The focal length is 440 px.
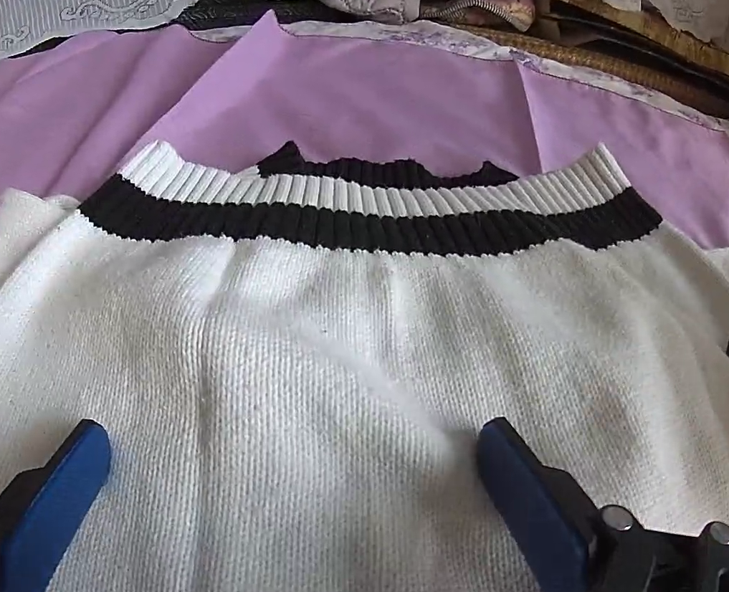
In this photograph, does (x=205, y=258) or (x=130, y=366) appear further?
(x=205, y=258)

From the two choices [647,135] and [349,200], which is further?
[647,135]

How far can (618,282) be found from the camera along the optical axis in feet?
0.496

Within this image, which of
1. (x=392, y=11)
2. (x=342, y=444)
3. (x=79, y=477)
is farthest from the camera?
(x=392, y=11)

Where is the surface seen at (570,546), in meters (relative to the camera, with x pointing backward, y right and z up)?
(-0.068, 0.042, -0.047)

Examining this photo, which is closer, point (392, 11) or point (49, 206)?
point (49, 206)

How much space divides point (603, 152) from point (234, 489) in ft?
0.754

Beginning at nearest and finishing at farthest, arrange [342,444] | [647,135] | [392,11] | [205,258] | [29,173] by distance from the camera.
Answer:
[342,444], [205,258], [29,173], [647,135], [392,11]

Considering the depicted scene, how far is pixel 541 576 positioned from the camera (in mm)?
74

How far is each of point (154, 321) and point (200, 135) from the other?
0.568 feet

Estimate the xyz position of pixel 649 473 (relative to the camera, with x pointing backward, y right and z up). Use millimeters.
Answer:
(-99, 83, -48)

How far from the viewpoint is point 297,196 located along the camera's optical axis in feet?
0.592

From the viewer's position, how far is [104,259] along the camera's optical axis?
14.6 centimetres

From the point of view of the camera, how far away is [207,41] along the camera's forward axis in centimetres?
38.7

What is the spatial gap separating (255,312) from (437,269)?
67 millimetres

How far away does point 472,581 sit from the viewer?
87 millimetres

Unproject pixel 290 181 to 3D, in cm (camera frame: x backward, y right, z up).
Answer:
(-18.9, -3.2, 5.1)

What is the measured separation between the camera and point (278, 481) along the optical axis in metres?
0.099

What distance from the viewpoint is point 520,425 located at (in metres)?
0.115

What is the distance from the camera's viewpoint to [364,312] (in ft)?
0.456

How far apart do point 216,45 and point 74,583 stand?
0.452m

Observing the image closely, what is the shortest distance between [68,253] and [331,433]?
12.4 cm

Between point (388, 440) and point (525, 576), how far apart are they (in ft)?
0.169
